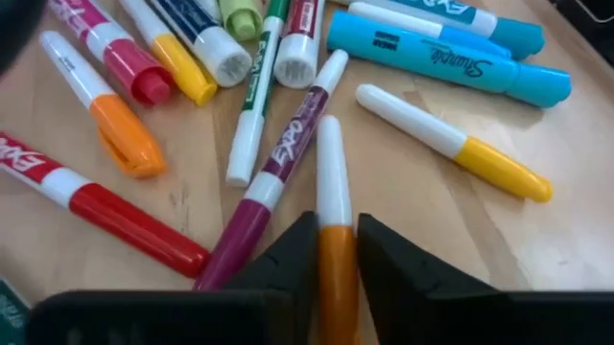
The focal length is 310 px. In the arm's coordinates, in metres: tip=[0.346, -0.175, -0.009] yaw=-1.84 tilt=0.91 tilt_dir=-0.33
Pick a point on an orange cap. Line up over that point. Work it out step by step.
Orange cap: pixel (338, 273)
Spot straight below the gripper: (337, 229)
Error right in the image: about -0.002 m
Error up in the image: about -0.017 m
Image right, in the arm's axes = (cos(yaw), sin(yaw)) = (cos(-1.84), sin(-1.84)) = (-0.266, -0.964)
Image up, in the arm's axes = (-sin(yaw), cos(yaw)) = (0.964, -0.266)
Move = error right * image right + error up * image up = -0.002 * (-0.266, -0.964) + (-0.017) * (0.964, -0.266) = (-0.016, 0.006) m
New position = tip + move = (0.346, -0.175) + (-0.016, 0.006) = (0.330, -0.169) m
Length of the move = sqrt((-0.016)^2 + 0.006^2) = 0.017 m
Already lined up (within 0.02 m)? 0.017 < 0.02, so yes
